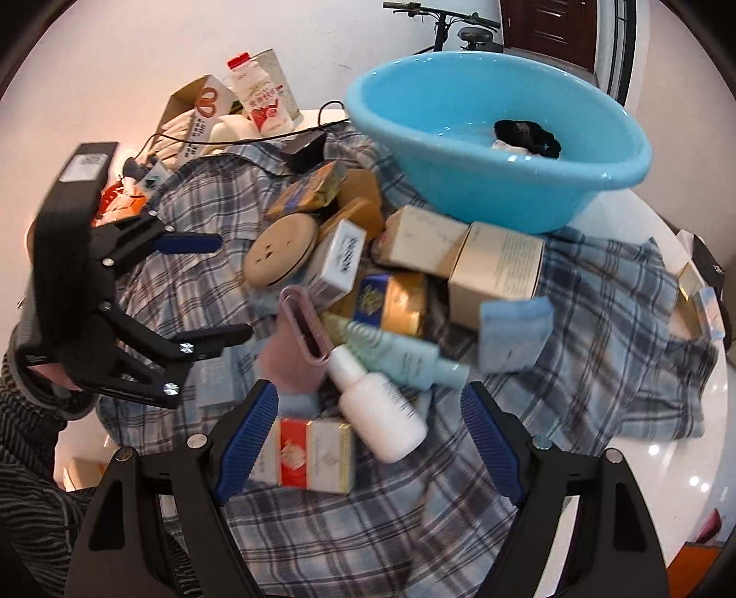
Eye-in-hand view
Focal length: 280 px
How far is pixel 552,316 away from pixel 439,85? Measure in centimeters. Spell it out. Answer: thirty-three centimetres
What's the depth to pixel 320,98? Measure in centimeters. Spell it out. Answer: ninety-two centimetres
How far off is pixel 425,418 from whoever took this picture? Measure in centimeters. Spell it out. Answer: nineteen centimetres
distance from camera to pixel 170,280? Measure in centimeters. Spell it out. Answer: thirty-one centimetres
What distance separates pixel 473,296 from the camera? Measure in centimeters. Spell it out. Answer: seventeen centimetres
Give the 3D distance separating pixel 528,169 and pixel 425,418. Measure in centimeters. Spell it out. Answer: eighteen centimetres
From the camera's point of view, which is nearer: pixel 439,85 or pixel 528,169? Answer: pixel 528,169
